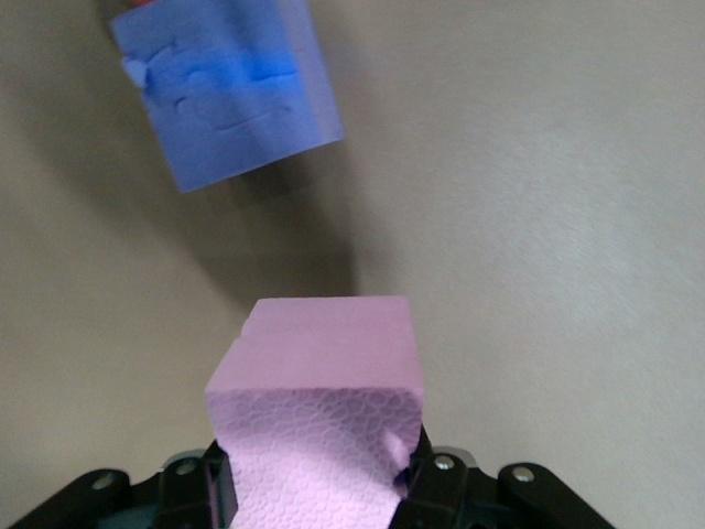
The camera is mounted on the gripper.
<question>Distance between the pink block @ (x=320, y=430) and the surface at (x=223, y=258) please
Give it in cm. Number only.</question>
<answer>13.7</answer>
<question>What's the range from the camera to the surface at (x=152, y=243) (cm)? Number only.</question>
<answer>23.2</answer>
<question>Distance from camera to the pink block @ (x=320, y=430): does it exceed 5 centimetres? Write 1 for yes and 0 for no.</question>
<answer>1</answer>
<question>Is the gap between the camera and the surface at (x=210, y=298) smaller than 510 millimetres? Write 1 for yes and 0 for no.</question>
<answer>1</answer>
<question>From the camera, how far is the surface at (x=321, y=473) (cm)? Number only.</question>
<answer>12.1</answer>
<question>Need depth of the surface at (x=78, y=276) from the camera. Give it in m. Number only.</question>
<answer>0.245</answer>
